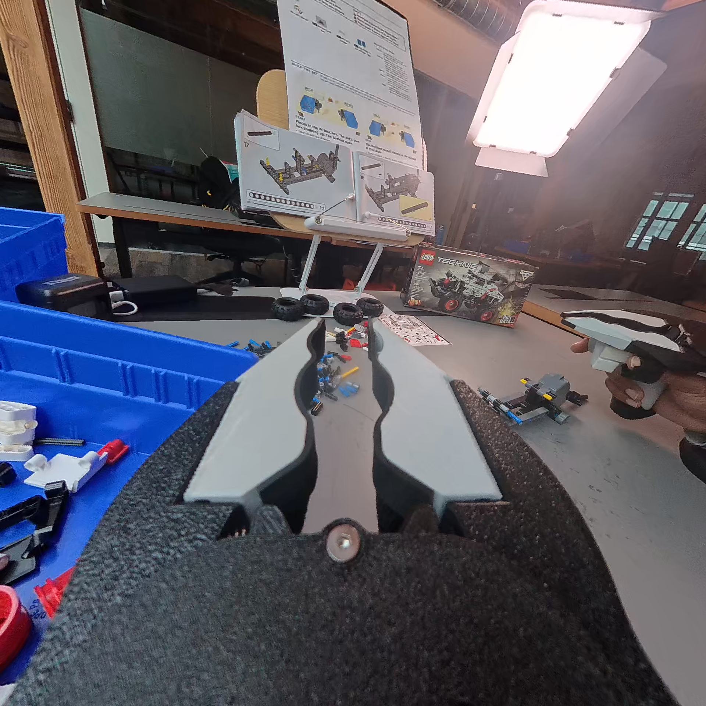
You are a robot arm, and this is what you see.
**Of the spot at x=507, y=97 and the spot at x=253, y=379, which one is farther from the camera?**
spot at x=507, y=97

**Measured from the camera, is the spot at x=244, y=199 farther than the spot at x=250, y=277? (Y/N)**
N

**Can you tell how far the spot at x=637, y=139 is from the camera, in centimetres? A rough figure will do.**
317

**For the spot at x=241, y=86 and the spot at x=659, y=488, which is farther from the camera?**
spot at x=241, y=86

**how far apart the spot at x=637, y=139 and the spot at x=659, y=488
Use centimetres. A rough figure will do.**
464

